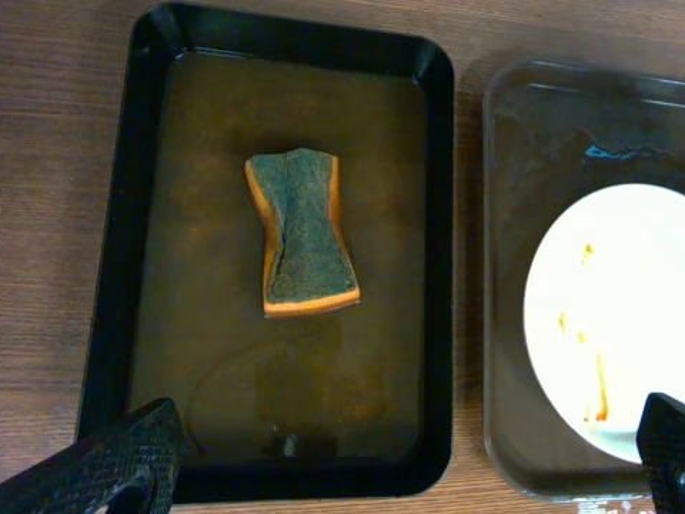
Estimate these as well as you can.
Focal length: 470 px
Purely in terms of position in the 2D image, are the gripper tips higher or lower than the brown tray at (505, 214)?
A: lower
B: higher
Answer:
A
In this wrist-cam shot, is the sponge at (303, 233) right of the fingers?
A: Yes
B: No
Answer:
B
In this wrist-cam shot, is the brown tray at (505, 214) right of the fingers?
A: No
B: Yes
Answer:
B
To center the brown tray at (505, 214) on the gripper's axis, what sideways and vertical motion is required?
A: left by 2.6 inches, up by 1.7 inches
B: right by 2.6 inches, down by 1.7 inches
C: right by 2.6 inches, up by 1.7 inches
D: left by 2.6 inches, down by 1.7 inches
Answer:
B
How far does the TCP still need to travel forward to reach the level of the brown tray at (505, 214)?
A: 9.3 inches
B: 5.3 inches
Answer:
A
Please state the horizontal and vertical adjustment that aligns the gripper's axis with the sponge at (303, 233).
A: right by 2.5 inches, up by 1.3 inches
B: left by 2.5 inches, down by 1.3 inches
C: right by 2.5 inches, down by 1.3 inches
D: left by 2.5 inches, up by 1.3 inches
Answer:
B
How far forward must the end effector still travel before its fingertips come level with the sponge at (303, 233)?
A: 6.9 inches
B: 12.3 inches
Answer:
A
